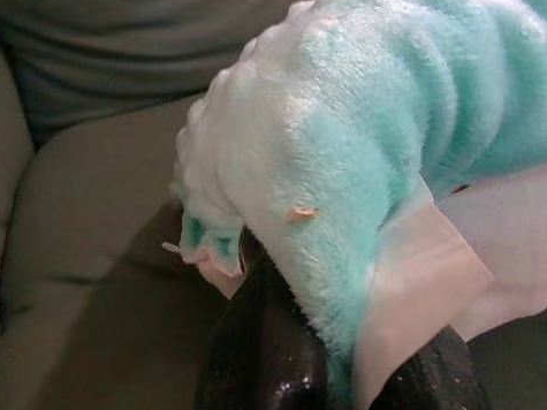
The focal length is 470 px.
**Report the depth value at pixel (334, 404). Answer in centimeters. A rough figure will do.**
6

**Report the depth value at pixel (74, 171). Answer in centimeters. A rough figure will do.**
39

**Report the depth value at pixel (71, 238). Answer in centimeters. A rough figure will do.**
31

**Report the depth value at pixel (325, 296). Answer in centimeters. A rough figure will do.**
6

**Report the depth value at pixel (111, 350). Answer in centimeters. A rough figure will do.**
21

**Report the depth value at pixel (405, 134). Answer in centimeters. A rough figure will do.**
8

